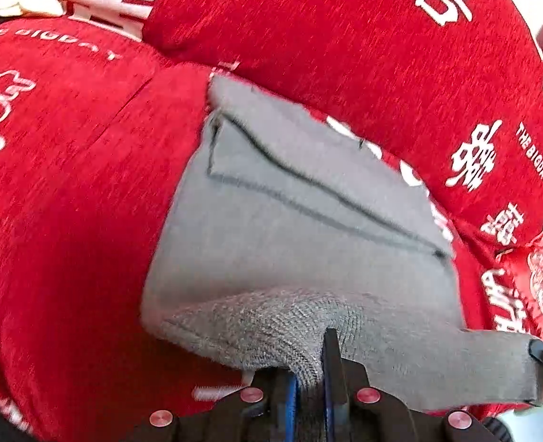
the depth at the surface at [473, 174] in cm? 62.2 centimetres
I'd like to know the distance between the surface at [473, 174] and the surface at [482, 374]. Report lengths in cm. 61.9 centimetres
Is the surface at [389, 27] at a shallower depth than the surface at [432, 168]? Yep
